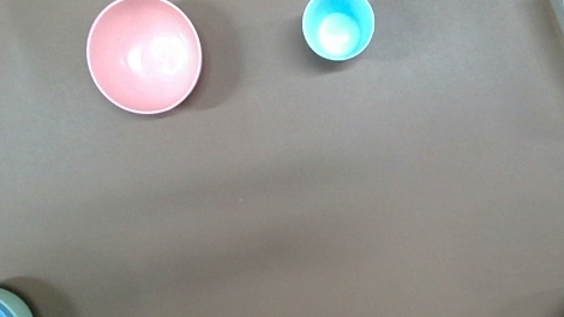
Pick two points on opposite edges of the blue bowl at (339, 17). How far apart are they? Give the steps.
Physical size ≈ 8.2 cm
Edge pixels: (303, 24), (373, 24)
Size in pixels = 373 - 303 = 70 px
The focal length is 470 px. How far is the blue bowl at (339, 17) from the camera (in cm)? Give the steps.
Distance = focal length · physical size / size in pixels = 470 · 8.2 / 70 = 55.1 cm
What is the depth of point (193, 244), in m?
0.620
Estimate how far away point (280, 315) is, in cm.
63.0
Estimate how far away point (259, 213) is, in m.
0.609
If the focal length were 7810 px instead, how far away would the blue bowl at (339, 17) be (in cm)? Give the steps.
Distance = focal length · physical size / size in pixels = 7810 · 8.2 / 70 = 914.9 cm
